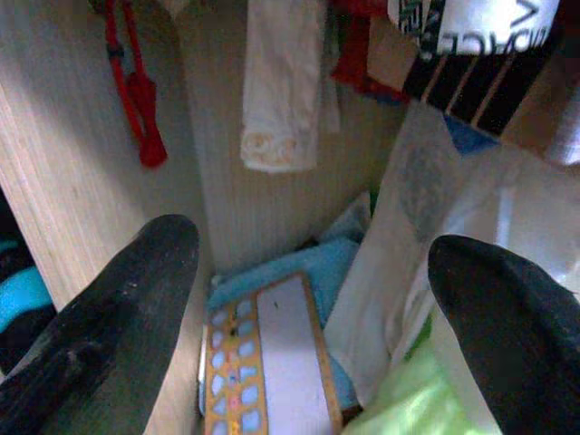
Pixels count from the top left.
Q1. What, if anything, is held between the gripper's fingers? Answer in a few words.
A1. Nothing, the gripper is open.

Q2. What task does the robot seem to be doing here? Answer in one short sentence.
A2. It seems to be reaching into a closet or cabinet that holds hanging fabric and stored items.

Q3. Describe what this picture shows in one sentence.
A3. Two dark gripper fingers reach into a pale wood-panelled storage space with fabric hanging from above, a red cord on the left, and a box with a spotted side resting on blue material beside white and green items.

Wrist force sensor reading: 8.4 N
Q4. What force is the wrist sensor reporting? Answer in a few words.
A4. 8.4 N

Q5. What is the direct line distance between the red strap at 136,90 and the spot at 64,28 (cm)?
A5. 8.6 cm

